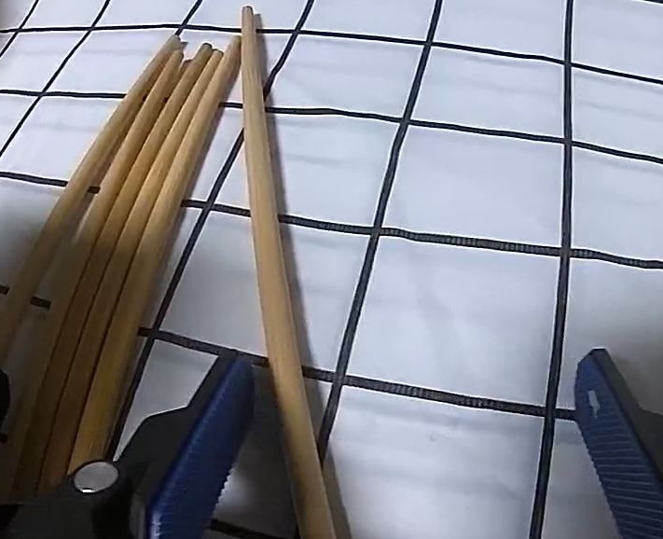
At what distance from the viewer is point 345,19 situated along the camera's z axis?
18.9 centimetres

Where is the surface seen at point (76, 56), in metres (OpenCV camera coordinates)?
(-0.104, -0.082, 0.203)

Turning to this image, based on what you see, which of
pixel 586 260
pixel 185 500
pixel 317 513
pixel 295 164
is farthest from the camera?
pixel 295 164

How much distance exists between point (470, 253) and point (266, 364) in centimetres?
5.5

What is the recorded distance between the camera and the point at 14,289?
14.6cm

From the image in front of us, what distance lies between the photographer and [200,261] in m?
0.145

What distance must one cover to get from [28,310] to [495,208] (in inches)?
5.09

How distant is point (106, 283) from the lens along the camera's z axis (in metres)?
0.141

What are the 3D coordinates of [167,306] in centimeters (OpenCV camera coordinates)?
(-4.1, 0.9, 14.0)

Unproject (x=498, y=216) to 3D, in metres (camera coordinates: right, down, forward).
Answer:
(0.042, -0.013, 0.140)

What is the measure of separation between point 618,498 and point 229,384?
0.073 m

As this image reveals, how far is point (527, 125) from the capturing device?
0.154 meters

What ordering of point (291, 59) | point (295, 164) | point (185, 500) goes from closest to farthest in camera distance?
point (185, 500)
point (295, 164)
point (291, 59)

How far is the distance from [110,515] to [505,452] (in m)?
0.078

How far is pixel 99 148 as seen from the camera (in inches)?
6.64

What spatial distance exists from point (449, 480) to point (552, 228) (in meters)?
0.067

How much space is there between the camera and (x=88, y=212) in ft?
0.518

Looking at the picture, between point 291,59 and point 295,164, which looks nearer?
point 295,164

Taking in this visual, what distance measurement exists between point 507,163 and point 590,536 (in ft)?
0.319

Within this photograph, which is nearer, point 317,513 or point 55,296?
point 317,513

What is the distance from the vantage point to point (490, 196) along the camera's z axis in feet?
0.469

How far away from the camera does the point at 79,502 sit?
0.236 ft
